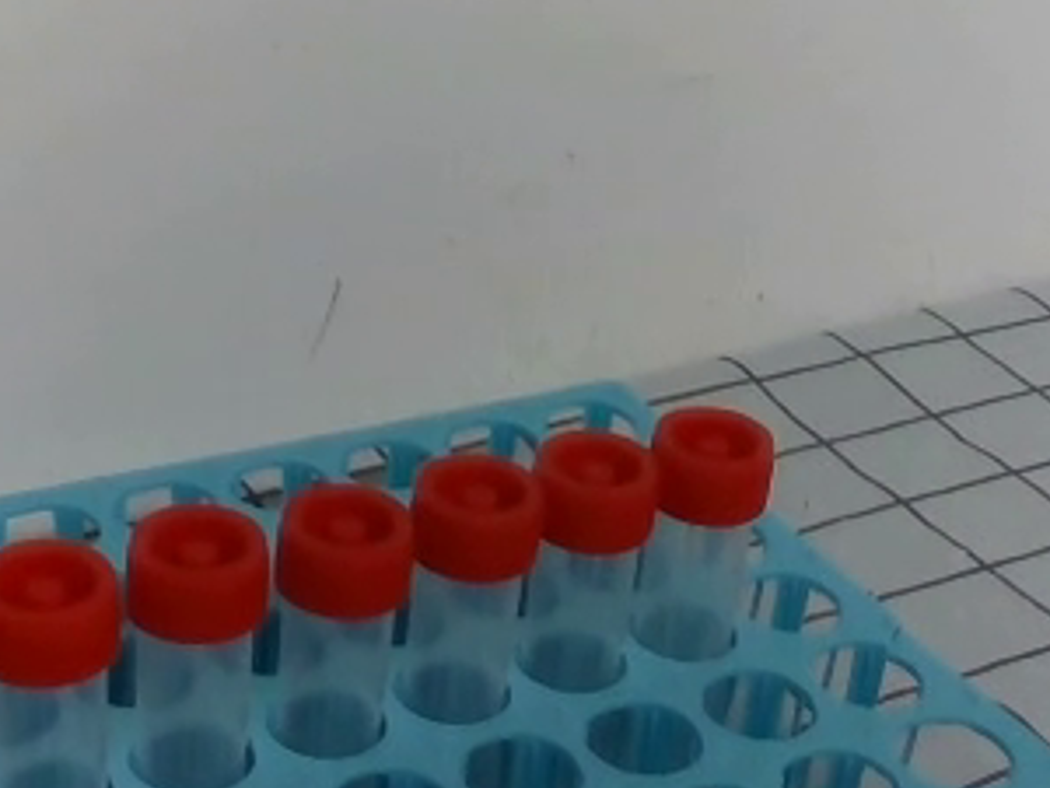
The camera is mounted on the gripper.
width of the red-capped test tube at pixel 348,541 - 2.3 centimetres
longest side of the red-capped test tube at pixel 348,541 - 6.0 centimetres
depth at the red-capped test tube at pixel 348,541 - 44.6 centimetres
